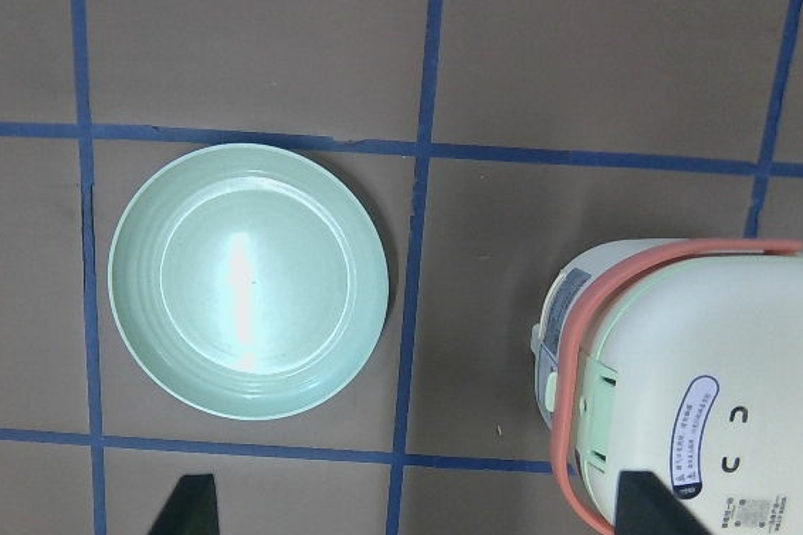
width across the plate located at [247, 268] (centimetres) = 20.5
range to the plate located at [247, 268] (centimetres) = 48.8
